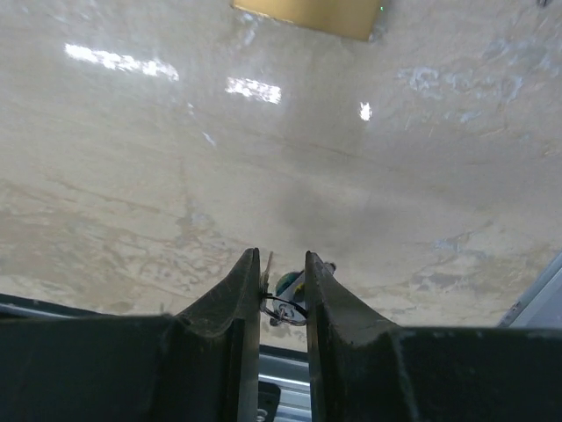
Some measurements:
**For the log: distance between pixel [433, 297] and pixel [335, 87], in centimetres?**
15.7 centimetres

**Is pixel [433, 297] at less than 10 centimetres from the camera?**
no

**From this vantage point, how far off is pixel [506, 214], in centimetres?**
19.1 centimetres

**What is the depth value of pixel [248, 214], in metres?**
0.209 metres

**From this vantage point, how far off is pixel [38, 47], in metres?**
0.165 metres

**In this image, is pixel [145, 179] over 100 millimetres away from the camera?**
yes

